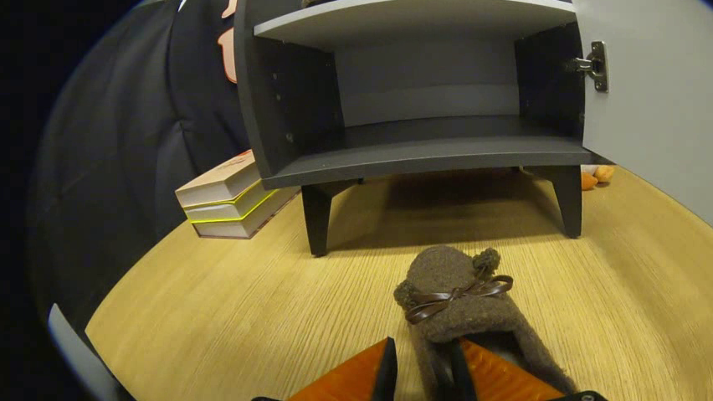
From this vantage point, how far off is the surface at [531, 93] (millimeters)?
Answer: About 347 mm.
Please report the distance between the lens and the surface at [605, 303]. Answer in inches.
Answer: About 5.8 in.
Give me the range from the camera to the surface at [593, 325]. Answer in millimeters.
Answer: About 136 mm.
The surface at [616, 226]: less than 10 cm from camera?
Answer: No.
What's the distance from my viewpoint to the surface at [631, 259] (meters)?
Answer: About 0.178 m.
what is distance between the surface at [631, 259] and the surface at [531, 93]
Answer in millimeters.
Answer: About 326 mm.
